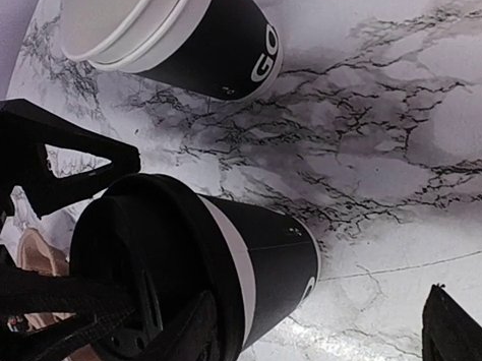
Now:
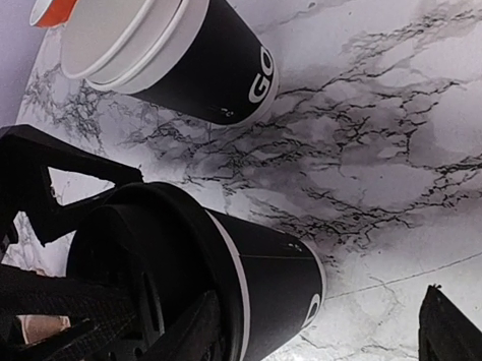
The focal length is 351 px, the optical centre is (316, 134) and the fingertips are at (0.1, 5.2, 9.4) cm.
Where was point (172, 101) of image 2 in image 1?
[173, 76]
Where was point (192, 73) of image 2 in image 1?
[196, 52]
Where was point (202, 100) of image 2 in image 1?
[204, 77]
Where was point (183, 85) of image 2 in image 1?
[186, 63]
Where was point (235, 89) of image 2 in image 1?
[238, 68]
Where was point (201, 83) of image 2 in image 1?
[204, 62]
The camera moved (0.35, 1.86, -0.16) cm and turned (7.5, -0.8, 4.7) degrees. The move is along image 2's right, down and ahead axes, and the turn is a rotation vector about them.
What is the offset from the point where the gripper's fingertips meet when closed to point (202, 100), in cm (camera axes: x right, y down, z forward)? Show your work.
Same point in image 1: (204, 77)
Lens distortion: small
With the camera's turn undone = (204, 77) rotated by (-7.5, 0.8, -4.7) degrees = (208, 133)
Shift in y = 133 - 100 = 33 px
Pixels from centre = 133 - 134 = -1 px
Depth = (focal length * move down - pixels from centre * move ahead) / shift = (351 * 1.86 - (-1) * (-0.16)) / 33 = (652.86 - 0.16) / 33 = 652.7 / 33 = 19.8 cm
Right of the camera ≈ -6.7 cm
Down from the camera ≈ -2.0 cm
From the fingertips = (right, down, depth) - fingertips = (-6.7, -2.0, 19.8) - (0.1, 5.2, 9.4) = (-6.8, -7.2, 10.4) cm
Between the fingers? no
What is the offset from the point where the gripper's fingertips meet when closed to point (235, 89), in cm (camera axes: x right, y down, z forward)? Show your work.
Same point in image 1: (238, 68)
Lens distortion: small
With the camera's turn undone = (238, 68) rotated by (-7.5, 0.8, -4.7) degrees = (241, 121)
Shift in y = 121 - 89 = 32 px
Pixels from centre = 121 - 134 = -13 px
Depth = (focal length * move down - pixels from centre * move ahead) / shift = (351 * 1.86 - (-13) * (-0.16)) / 32 = (652.86 - 2.08) / 32 = 650.78 / 32 = 20.3 cm
Right of the camera = (x - centre x) * depth / focal length = (235 - 316) * 20.3 / 351 = -4.7 cm
Down from the camera = (y - centre y) * depth / focal length = (89 - 134) * 20.3 / 351 = -2.6 cm
From the fingertips = (right, down, depth) - fingertips = (-4.7, -2.6, 20.3) - (0.1, 5.2, 9.4) = (-4.8, -7.8, 10.9) cm
Between the fingers? no
